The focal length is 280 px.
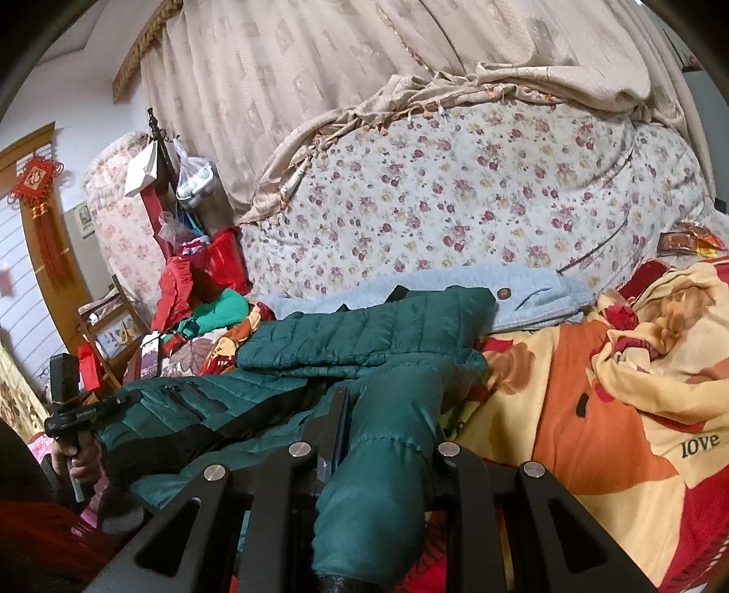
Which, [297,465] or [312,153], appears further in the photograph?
[312,153]

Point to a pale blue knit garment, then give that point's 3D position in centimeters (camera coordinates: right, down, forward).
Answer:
(523, 292), at (28.5, -5.5, 45.3)

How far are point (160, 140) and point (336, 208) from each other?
48.61 inches

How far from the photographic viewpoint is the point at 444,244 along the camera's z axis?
615 millimetres

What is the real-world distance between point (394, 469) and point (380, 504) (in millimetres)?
12

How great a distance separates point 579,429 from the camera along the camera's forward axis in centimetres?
20.8

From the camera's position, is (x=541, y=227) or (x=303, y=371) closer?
(x=303, y=371)

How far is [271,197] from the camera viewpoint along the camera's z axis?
86.1 cm

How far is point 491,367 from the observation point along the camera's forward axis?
13.52 inches

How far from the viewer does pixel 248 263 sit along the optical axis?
3.318ft

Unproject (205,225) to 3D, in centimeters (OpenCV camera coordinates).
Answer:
(-90.8, -55.1, 133.1)

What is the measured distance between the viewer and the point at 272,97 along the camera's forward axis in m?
0.85

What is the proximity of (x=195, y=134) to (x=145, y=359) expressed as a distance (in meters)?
1.23

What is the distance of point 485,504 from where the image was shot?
5.5 centimetres

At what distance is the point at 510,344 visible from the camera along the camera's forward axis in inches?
15.48

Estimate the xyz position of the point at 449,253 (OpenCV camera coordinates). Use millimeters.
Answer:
(188, -157, 608)

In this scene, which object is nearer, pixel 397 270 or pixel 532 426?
pixel 532 426

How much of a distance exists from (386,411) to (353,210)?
2.413 ft
